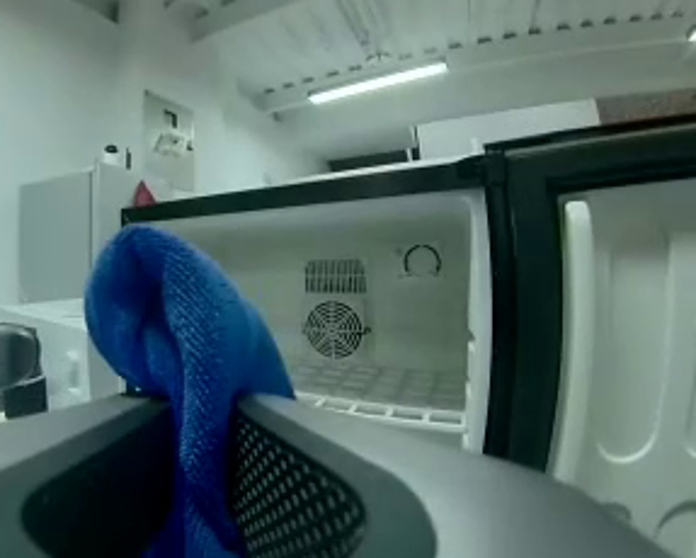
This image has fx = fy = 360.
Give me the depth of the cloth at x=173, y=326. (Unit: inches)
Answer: 3.6 in
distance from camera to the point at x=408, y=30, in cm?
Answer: 281.6 cm
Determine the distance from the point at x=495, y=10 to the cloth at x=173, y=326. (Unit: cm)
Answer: 354.0 cm
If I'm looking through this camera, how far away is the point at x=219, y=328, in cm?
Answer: 9.3 cm
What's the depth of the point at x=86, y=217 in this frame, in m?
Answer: 1.111 m
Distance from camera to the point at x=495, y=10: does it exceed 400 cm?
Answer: No
